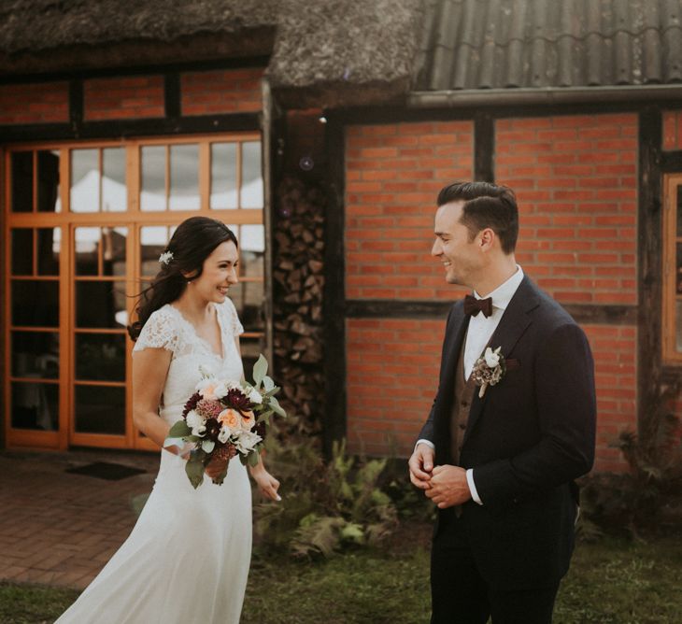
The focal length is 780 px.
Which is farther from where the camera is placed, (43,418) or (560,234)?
(43,418)

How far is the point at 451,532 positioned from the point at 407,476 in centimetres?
322

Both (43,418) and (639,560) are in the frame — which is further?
(43,418)

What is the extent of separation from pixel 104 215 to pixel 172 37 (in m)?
1.85

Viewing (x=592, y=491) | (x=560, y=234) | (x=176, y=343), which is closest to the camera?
(x=176, y=343)

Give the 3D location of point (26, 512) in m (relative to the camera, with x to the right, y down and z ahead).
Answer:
(-2.32, 1.48, 5.78)

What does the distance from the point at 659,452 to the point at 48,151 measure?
604cm

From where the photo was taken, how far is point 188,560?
9.68ft

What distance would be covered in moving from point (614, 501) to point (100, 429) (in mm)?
4785

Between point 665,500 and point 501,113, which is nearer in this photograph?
point 665,500

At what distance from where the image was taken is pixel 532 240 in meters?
6.03

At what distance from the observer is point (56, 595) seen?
421 cm

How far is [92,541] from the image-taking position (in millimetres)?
5160

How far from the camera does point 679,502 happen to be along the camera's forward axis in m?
5.09

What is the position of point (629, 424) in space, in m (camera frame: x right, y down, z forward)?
(2.15, 0.84, 5.85)

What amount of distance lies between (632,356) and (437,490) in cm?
398

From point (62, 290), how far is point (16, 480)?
6.22ft

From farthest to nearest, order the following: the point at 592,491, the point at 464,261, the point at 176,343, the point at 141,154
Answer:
the point at 141,154
the point at 592,491
the point at 176,343
the point at 464,261

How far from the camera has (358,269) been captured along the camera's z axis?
6395 millimetres

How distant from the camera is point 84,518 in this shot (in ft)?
18.5

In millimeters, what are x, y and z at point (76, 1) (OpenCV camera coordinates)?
(-2319, -2720, 6867)

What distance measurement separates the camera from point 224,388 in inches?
110

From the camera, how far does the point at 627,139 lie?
19.2 feet
